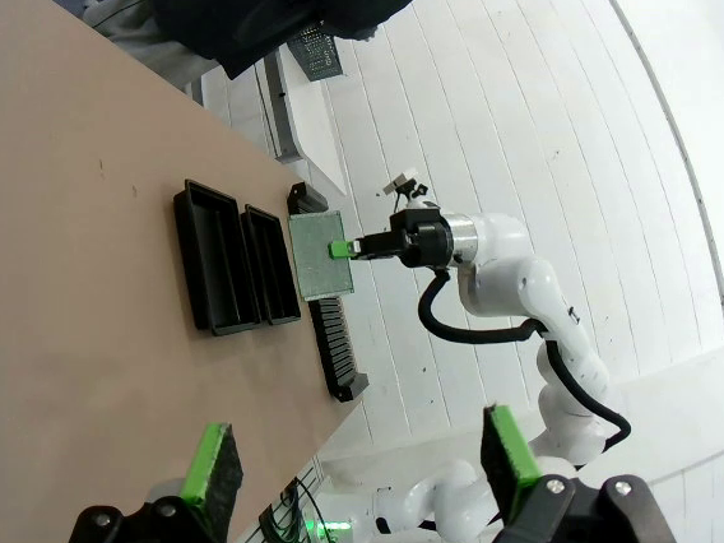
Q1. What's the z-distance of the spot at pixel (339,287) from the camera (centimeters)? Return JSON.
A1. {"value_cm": 62.3}

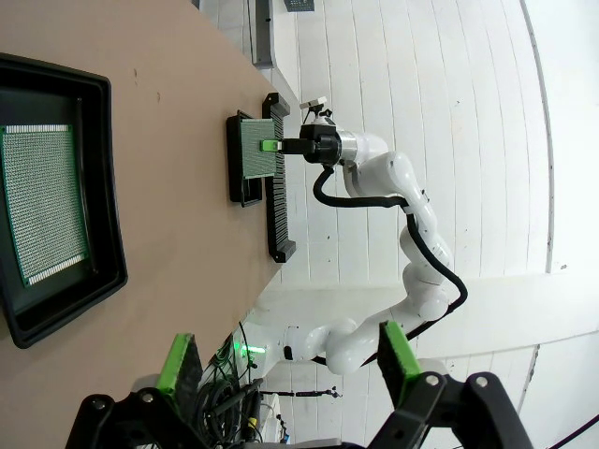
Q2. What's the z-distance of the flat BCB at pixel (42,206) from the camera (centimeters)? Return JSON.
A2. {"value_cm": 20.9}

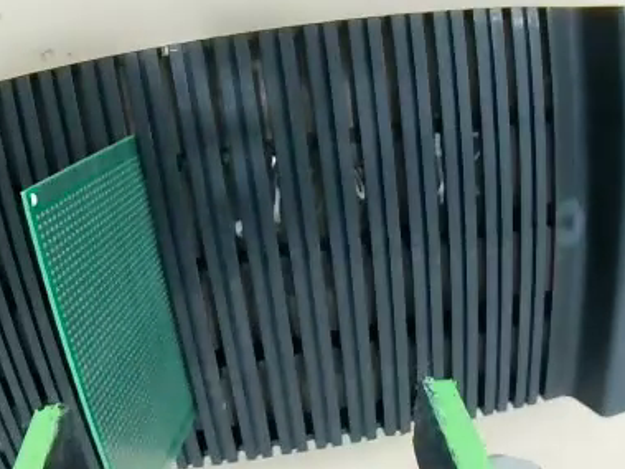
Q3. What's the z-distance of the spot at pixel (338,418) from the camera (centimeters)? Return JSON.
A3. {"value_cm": 25.1}

